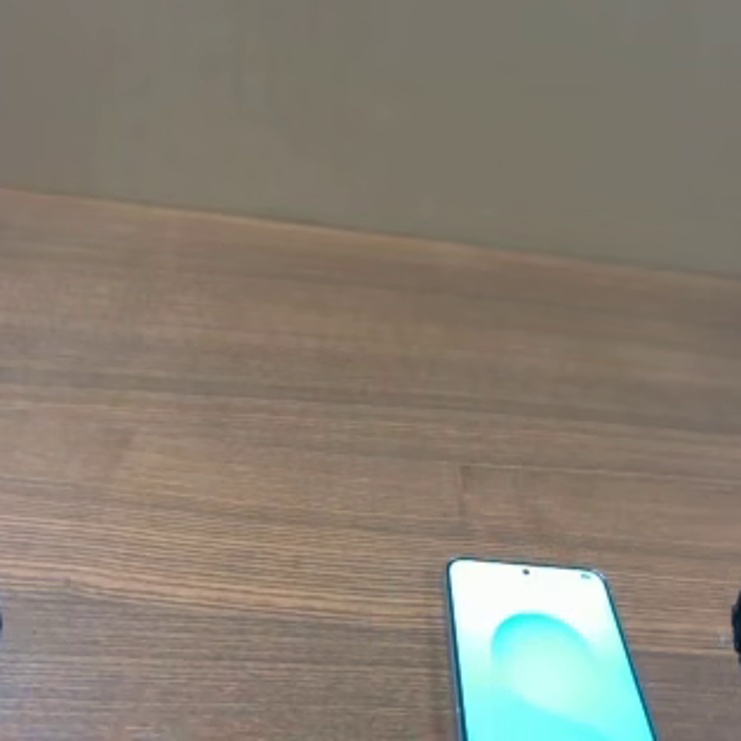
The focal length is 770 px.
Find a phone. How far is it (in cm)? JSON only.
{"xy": [546, 681], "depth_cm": 27.7}
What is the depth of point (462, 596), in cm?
30.6
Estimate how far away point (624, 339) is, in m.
0.53
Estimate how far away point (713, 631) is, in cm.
31.7
